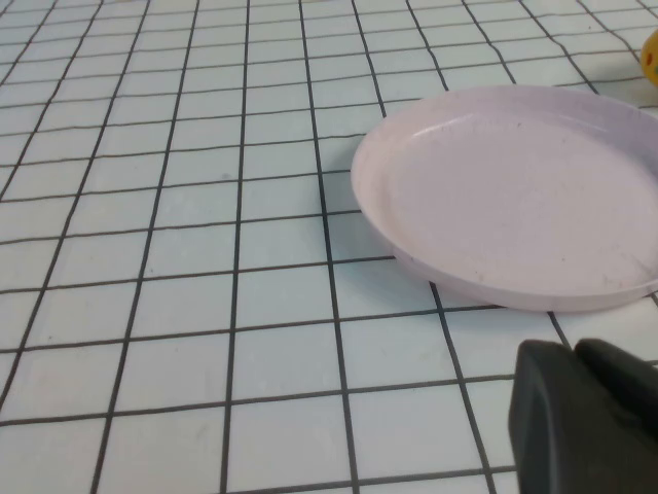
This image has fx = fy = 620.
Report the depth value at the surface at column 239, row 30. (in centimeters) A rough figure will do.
54 cm
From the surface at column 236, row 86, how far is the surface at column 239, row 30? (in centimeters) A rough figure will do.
10 cm
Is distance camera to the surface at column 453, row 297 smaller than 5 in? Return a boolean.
false
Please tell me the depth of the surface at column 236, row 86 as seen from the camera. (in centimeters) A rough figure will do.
47 cm
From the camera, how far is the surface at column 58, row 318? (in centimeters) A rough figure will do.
30 cm
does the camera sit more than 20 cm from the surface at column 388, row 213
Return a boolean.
true
